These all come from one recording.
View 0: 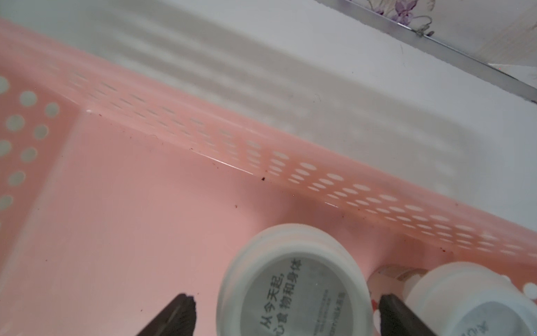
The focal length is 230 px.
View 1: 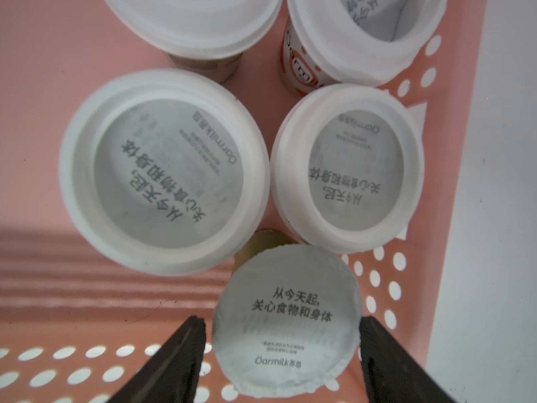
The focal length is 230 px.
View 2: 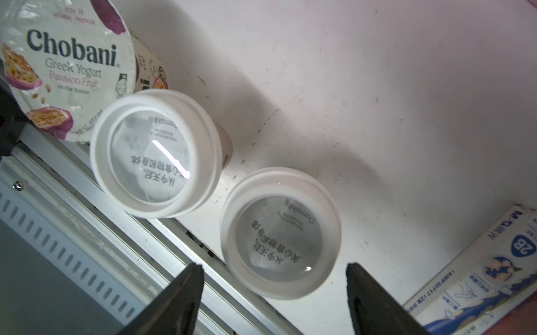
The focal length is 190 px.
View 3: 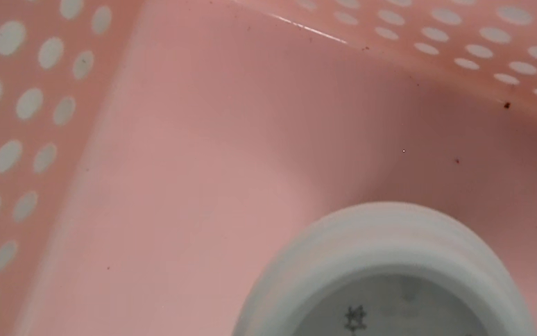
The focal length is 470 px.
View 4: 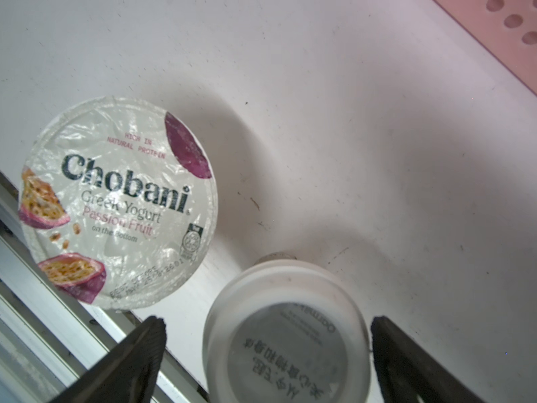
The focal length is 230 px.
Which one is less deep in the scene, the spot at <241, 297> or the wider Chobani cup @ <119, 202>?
spot at <241, 297>
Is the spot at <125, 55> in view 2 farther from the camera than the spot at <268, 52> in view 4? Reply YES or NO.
NO
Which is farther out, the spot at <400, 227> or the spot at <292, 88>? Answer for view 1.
spot at <292, 88>
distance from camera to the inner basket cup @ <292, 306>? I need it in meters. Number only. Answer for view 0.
0.096
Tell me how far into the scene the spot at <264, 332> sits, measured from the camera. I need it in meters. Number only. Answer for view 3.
0.094
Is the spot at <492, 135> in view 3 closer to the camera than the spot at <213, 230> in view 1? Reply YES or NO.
NO
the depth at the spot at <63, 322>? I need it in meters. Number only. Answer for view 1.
0.146
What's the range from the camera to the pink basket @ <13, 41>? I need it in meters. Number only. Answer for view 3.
0.143
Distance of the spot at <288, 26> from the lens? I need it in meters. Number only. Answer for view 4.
0.155
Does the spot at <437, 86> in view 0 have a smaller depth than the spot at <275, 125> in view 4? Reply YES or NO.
NO
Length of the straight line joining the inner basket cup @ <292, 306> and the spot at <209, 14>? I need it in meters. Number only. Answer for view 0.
0.223
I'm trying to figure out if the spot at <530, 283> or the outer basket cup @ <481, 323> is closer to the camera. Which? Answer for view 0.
outer basket cup @ <481, 323>
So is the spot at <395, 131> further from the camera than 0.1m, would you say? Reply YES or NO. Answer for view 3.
YES
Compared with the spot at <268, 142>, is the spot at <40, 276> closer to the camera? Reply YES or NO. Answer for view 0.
NO
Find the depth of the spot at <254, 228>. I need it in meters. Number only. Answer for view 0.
0.176
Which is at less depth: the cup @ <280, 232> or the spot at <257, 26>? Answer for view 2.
cup @ <280, 232>
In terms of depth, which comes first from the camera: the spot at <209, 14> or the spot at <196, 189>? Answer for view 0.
spot at <196, 189>
